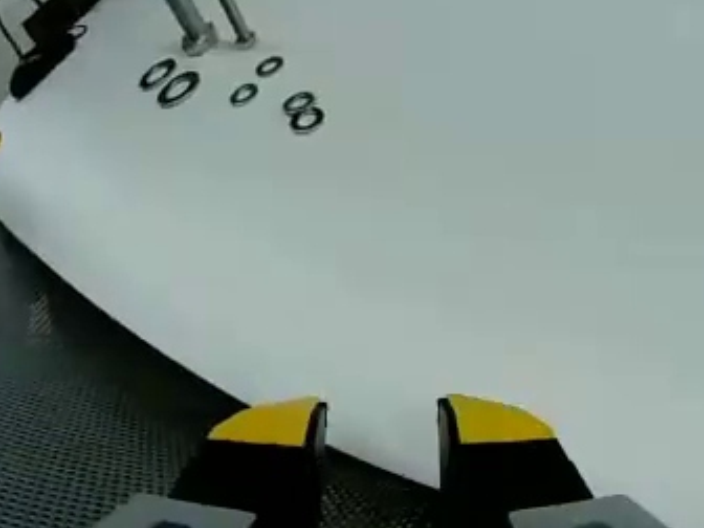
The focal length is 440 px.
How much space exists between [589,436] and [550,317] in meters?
0.046

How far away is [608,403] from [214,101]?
273 millimetres

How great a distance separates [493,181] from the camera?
18.0 centimetres

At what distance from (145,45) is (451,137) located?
0.332 m

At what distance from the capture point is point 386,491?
0.133 m

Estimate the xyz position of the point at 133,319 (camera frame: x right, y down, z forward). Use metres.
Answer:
(-0.106, 0.030, 0.196)

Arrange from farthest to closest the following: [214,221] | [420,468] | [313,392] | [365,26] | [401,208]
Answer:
[365,26] > [214,221] > [401,208] > [313,392] > [420,468]

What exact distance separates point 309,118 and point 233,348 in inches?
5.09

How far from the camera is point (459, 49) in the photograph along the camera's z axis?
0.228m

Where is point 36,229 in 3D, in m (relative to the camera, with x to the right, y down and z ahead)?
(-0.230, -0.017, 0.261)

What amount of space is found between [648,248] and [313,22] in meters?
0.264

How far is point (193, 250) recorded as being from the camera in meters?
0.207

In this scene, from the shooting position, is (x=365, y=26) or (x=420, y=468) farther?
(x=365, y=26)

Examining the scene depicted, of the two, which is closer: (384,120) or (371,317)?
(371,317)

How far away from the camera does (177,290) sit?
7.78 inches

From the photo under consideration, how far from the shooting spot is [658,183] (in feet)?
0.510

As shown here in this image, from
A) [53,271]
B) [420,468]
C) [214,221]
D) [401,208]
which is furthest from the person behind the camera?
[53,271]

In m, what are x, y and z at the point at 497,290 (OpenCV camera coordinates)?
(0.054, 0.010, 0.157)

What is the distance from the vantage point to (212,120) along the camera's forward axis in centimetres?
25.5

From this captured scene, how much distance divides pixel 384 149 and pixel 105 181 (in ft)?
0.622

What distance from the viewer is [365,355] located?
159 millimetres

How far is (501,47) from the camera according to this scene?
0.220m
